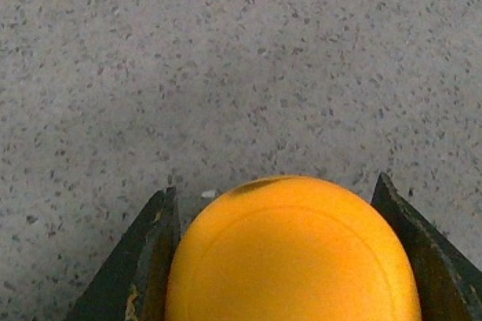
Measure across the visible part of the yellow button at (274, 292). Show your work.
Real size ~ 3.5 cm
Endpoints: (168, 292), (416, 292)
Size in pixels = 416 - 168 = 248 px
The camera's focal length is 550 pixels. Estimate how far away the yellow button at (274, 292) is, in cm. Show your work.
Depth = focal length * real size / size in pixels = 550 * 3.5 / 248 = 7.8 cm
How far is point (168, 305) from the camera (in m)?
0.072
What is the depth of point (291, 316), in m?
0.074
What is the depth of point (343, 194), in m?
0.084
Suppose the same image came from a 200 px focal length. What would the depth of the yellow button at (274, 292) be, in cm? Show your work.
Depth = focal length * real size / size in pixels = 200 * 3.5 / 248 = 2.8 cm
